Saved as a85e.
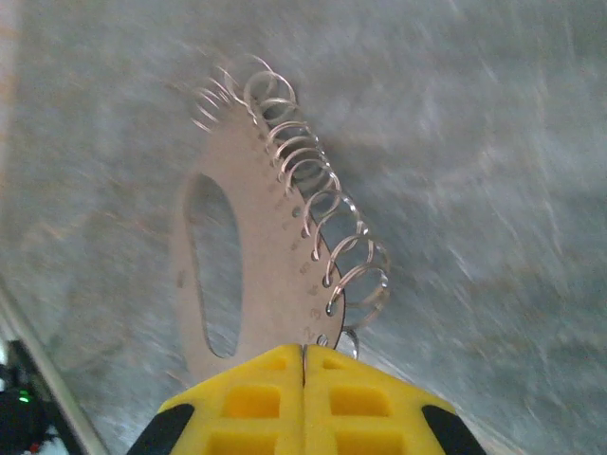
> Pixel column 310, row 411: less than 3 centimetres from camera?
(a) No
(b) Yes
a
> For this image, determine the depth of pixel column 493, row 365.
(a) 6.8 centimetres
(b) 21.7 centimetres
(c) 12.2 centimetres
c
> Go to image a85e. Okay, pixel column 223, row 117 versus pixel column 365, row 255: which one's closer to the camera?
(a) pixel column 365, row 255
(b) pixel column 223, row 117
a
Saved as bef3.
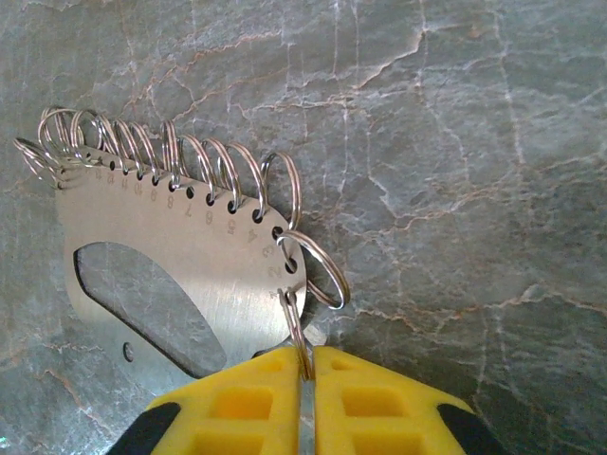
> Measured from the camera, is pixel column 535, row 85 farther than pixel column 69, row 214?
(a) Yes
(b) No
b
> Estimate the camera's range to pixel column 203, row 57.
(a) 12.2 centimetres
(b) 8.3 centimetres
a
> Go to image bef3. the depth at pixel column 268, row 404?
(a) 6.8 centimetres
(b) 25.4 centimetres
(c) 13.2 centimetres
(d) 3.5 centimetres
a
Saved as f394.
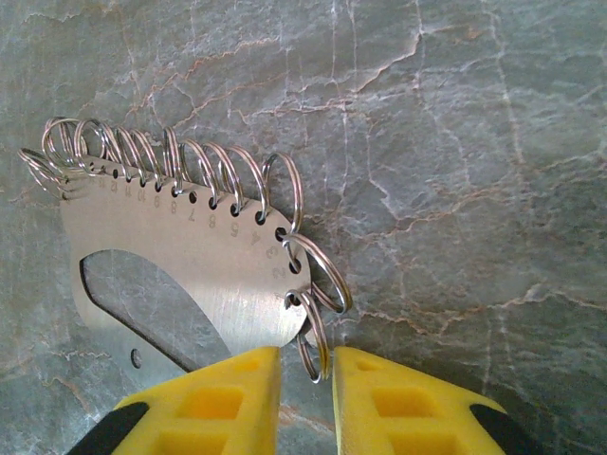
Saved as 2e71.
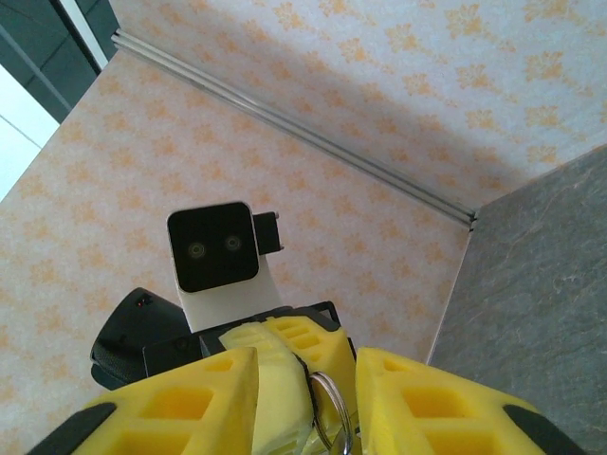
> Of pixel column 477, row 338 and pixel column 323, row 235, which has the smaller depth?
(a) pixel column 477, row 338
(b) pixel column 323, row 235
a
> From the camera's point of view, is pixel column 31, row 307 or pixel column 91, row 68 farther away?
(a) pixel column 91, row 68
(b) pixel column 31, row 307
a
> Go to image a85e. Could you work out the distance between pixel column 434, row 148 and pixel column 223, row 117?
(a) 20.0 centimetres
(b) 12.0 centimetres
b
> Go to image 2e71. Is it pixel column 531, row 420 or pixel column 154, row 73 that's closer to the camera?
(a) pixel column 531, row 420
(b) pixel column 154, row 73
a
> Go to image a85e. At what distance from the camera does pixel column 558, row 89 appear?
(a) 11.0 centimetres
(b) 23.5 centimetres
a
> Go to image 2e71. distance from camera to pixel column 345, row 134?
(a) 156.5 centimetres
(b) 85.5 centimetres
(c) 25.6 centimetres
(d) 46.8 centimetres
b
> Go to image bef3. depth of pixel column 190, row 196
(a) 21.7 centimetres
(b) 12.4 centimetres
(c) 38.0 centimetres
b
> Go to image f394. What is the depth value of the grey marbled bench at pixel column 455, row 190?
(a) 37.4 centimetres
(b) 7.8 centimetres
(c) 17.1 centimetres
b
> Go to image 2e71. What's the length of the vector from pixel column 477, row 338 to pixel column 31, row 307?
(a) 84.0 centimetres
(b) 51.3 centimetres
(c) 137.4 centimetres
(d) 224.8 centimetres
a
